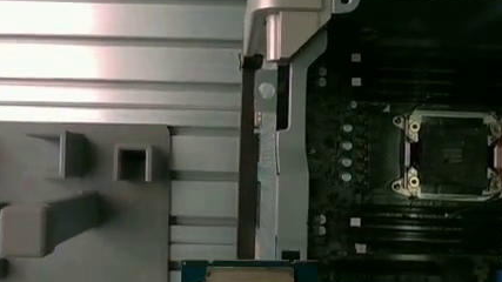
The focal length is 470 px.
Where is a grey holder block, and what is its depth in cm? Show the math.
Position in the image: (31, 228)
Edges: (46, 204), (52, 251)
Apparent size = √((52 − 46)² + (251 − 204)²) = 47 px
Physical size ≈ 2.9 cm
Distance = focal length × physical size ÷ apparent size = 470 × 2.9 ÷ 47 = 29.0 cm
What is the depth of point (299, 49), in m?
0.258
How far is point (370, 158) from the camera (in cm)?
39.1
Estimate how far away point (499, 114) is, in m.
0.391
